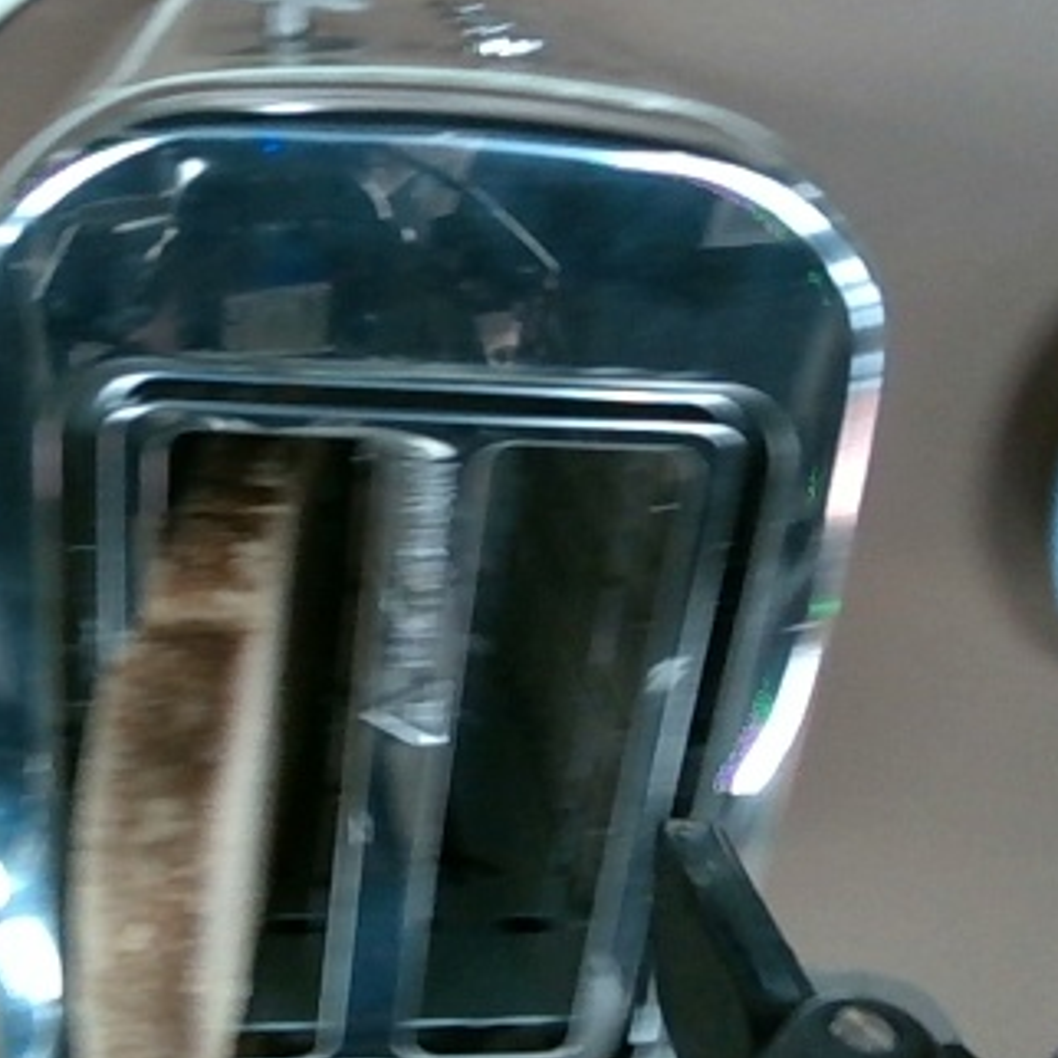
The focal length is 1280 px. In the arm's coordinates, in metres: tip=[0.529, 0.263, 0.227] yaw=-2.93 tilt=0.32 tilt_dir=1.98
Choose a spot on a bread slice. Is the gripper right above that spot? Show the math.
Bread slice: pixel (179, 757)
Where the gripper would land: (285, 641)
Error right in the picture ≈ -0.015 m
Error up in the picture ≈ 0.001 m
Picture right, in the arm's axes = (cos(yaw), sin(yaw)) = (cos(-2.93), sin(-2.93)) = (-0.978, -0.210)
Picture up, in the arm's axes = (-sin(yaw), cos(yaw)) = (0.210, -0.978)
Move = error right × picture right + error up × picture up = -0.015 × (-0.978, -0.210) + 0.001 × (0.210, -0.978) = (0.015, 0.002) m
Target = tip + move = (0.529, 0.263) + (0.015, 0.002) = (0.544, 0.265) m
Distance to move = √(0.015² + 0.002²) = 0.015 m
Lined up (within 0.02 m)? 0.015 < 0.02, so yes
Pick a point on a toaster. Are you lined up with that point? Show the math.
Toaster: pixel (405, 244)
Where the gripper would land: (285, 641)
Error right in the picture ≈ 0.021 m
Error up in the picture ≈ 0.065 m
Picture right, in the arm's axes = (cos(yaw), sin(yaw)) = (cos(-2.93), sin(-2.93)) = (-0.978, -0.210)
Picture up, in the arm's axes = (-sin(yaw), cos(yaw)) = (0.210, -0.978)
Move = error right × picture right + error up × picture up = 0.021 × (-0.978, -0.210) + 0.065 × (0.210, -0.978) = (-0.007, -0.068) m
Target = tip + move = (0.529, 0.263) + (-0.007, -0.068) = (0.522, 0.195) m
Distance to move = √((-0.007)² + (-0.068)²) = 0.068 m
Lined up (within 0.02 m)? 0.068 ≥ 0.02, so no
